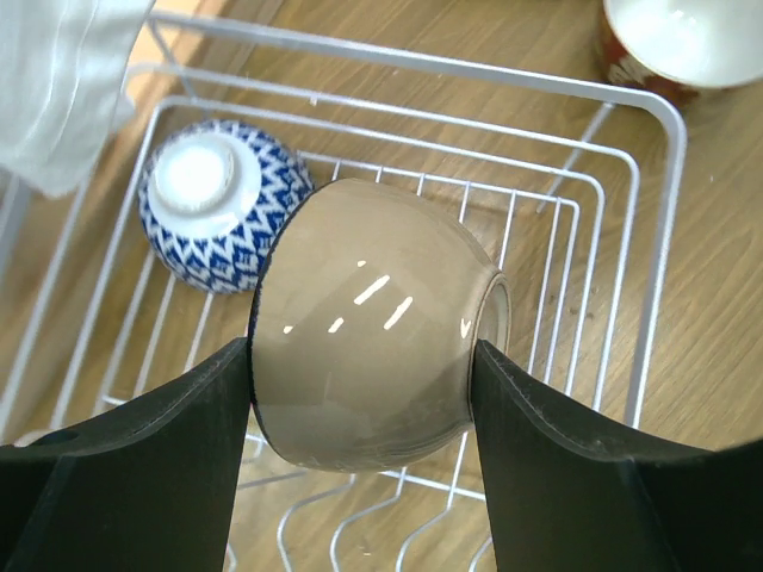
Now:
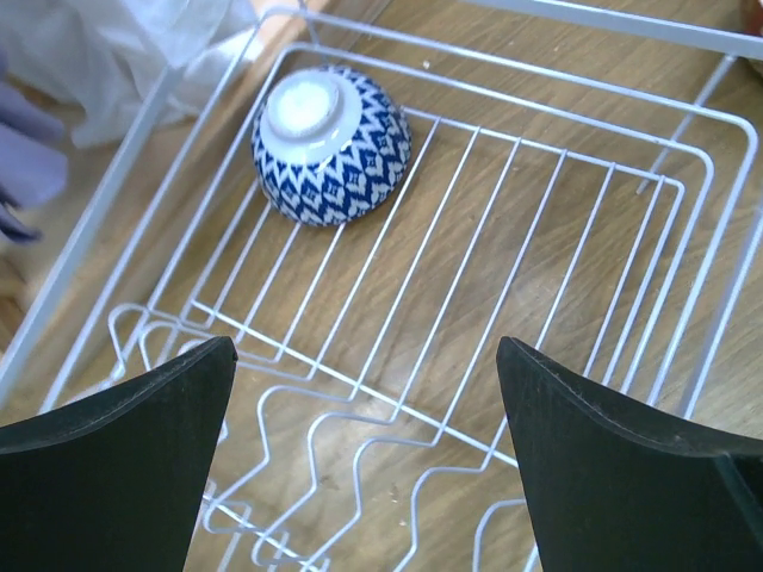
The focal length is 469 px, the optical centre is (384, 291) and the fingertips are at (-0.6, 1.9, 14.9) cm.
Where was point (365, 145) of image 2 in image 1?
[271, 207]
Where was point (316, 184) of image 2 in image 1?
[226, 255]
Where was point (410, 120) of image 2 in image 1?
[310, 166]
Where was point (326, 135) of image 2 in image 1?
[227, 205]
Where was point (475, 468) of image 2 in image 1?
[442, 515]
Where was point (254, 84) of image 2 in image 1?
[130, 147]
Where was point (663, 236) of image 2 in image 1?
[570, 249]
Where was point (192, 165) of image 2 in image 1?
[73, 246]
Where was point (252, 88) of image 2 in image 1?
[128, 153]
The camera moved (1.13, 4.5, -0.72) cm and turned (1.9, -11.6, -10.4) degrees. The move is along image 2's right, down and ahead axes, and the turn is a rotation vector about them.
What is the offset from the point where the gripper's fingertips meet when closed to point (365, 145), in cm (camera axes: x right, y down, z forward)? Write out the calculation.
Match in image 1: (271, 207)
Lens distortion: small
With the camera's turn undone = (271, 207) rotated by (-1.9, 11.6, 10.4) degrees = (383, 215)
Disparity in y = 215 - 145 = 70 px
Pixels from centre = 215 - 291 = -76 px
Depth = (focal length * move down - pixels from centre * move ahead) / disparity = (469 * 4.5 - (-76) * (-0.72)) / 70 = (2110.5 - 54.72) / 70 = 2055.78 / 70 = 29.4 cm
Right of the camera = (x - centre x) * depth / focal length = (365 - 384) * 29.4 / 469 = -1.2 cm
Down from the camera = (y - centre y) * depth / focal length = (145 - 291) * 29.4 / 469 = -9.2 cm
Offset = (right, down, depth) - fingertips = (-1.2, -9.2, 29.4) - (-0.6, 1.9, 14.9) = (-0.6, -11.1, 14.5) cm
Is that point where the fingertips would close? no
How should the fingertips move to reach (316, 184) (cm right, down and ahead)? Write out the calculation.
Match in image 1: (226, 255)
Lens distortion: small
With the camera's turn undone = (226, 255) rotated by (-1.9, 11.6, 10.4) degrees = (333, 254)
Disparity in y = 254 - 184 = 70 px
Pixels from centre = 254 - 291 = -37 px
Depth = (focal length * move down - pixels from centre * move ahead) / disparity = (469 * 4.5 - (-37) * (-0.72)) / 70 = (2110.5 - 26.64) / 70 = 2083.86 / 70 = 29.8 cm
Right of the camera = (x - centre x) * depth / focal length = (316 - 384) * 29.8 / 469 = -4.3 cm
Down from the camera = (y - centre y) * depth / focal length = (184 - 291) * 29.8 / 469 = -6.8 cm
Offset = (right, down, depth) - fingertips = (-4.3, -6.8, 29.8) - (-0.6, 1.9, 14.9) = (-3.7, -8.7, 14.9) cm
Is that point where the fingertips would close? no
